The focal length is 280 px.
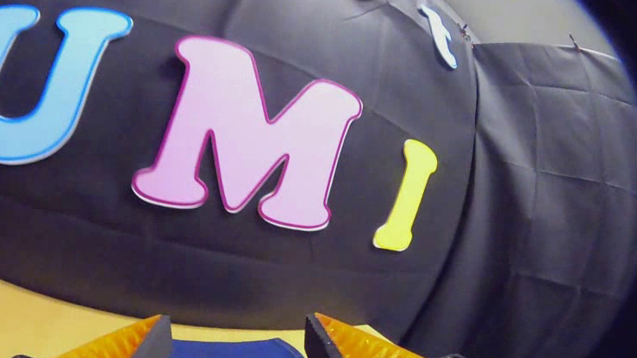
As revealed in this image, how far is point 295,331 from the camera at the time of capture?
1.761ft

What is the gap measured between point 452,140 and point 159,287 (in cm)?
76.5

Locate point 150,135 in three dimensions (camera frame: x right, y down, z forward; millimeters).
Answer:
(-225, -72, 322)

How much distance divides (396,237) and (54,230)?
663mm

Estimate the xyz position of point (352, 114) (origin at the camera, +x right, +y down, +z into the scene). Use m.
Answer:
(0.067, -0.132, 0.488)

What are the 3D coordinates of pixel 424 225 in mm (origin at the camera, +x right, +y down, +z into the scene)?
(271, 123, 650)

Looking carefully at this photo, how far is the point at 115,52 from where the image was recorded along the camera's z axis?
0.276 metres

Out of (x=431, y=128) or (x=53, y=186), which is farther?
(x=431, y=128)

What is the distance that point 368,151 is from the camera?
519 millimetres

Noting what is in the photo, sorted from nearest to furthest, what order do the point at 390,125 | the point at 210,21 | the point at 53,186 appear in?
the point at 53,186 → the point at 210,21 → the point at 390,125

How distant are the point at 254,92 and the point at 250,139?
0.083 m

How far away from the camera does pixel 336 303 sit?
55.3cm

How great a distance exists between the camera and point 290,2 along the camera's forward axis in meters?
0.408

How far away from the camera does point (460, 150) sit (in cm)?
70.6

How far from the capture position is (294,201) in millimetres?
443

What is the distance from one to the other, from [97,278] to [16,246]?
0.166 m

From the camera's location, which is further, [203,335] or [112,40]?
[203,335]

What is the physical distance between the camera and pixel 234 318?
1.494 feet

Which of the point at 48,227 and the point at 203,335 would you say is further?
the point at 203,335

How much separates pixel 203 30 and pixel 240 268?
443mm

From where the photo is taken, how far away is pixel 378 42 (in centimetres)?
51.8

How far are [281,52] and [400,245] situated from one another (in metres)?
0.515

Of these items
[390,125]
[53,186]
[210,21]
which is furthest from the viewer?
[390,125]
